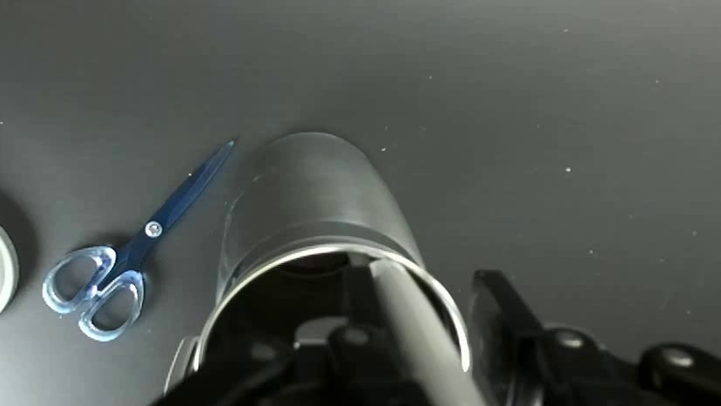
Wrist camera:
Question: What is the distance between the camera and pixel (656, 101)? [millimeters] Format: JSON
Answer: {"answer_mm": 425}

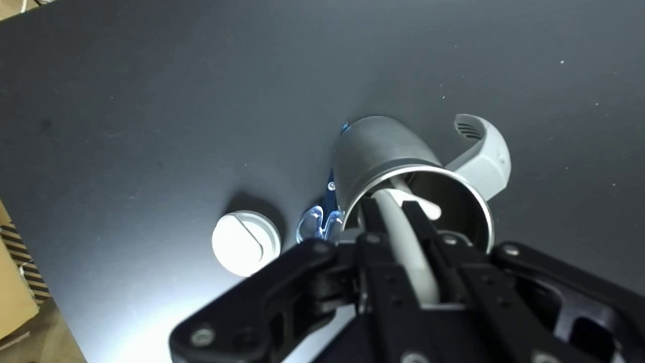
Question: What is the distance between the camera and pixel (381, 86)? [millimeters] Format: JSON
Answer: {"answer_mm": 405}

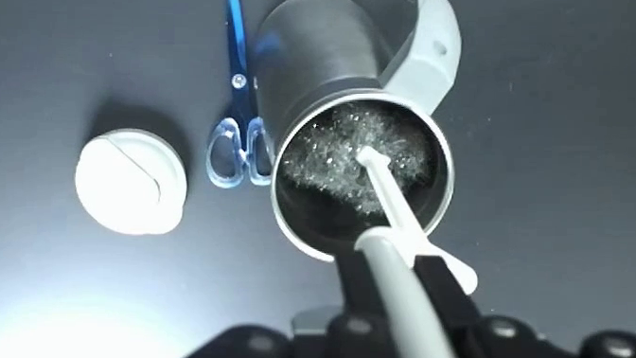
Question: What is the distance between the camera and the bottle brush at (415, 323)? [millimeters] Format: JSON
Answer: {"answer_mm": 138}

